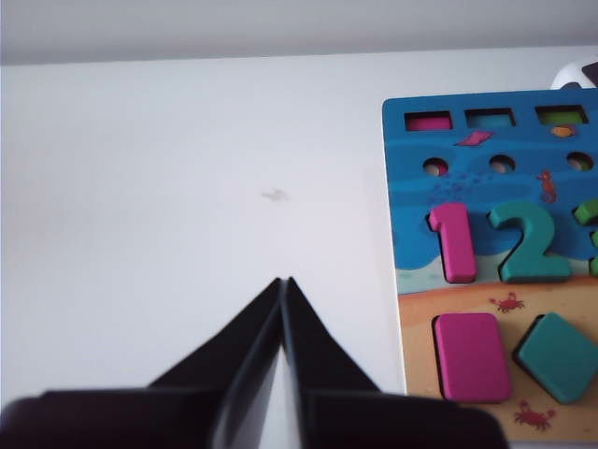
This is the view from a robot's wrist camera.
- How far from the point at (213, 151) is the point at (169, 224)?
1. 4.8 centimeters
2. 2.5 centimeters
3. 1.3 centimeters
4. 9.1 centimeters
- 4
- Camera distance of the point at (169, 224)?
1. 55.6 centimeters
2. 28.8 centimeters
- 2
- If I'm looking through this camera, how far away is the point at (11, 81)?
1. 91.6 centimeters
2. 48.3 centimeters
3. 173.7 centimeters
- 2
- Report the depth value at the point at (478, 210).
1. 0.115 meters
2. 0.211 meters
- 2
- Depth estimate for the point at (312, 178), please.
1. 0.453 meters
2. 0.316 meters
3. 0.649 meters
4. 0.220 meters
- 2
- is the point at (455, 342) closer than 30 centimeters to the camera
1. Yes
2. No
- 1
